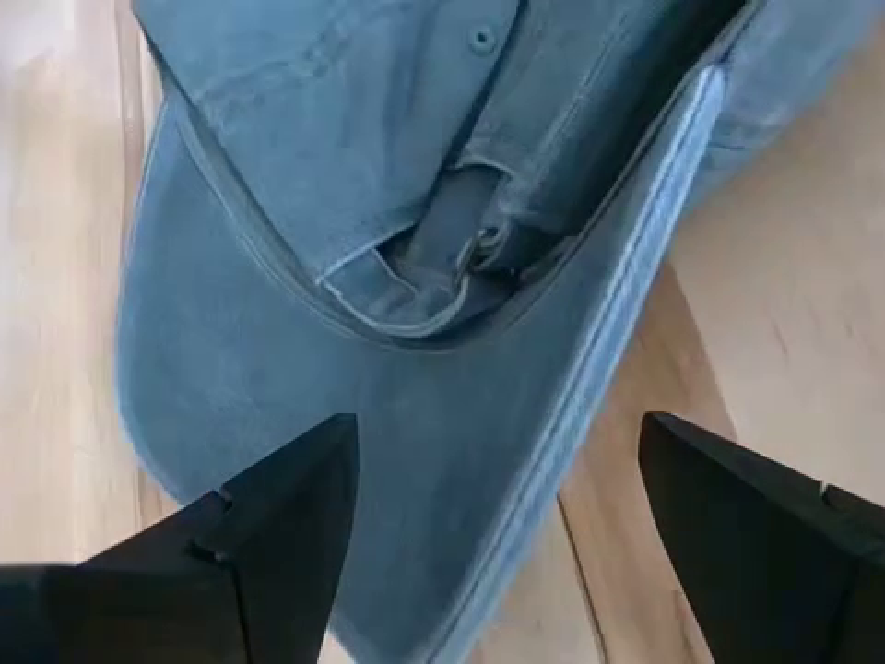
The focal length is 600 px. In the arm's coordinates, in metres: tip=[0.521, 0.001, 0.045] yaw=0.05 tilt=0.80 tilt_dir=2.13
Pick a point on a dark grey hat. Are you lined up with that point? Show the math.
Dark grey hat: at (432, 159)
Going straight down, the gripper lands at: (578, 461)
Offset right in the image ≈ -0.033 m
Offset up in the image ≈ 0.086 m
Image right, in the arm's axes = (cos(yaw), sin(yaw)) = (cos(0.05), sin(0.05)) = (0.999, 0.050)
Image up, in the arm's axes = (-sin(yaw), cos(yaw)) = (-0.050, 0.999)
Move = offset right * image right + offset up * image up = -0.033 * (0.999, 0.050) + 0.086 * (-0.050, 0.999) = (-0.037, 0.084) m
Target = tip + move = (0.521, 0.001) + (-0.037, 0.084) = (0.484, 0.085) m
Distance to move = sqrt((-0.037)^2 + 0.084^2) = 0.092 m
Lined up (within 0.02 m)? 0.092 >= 0.02, so no
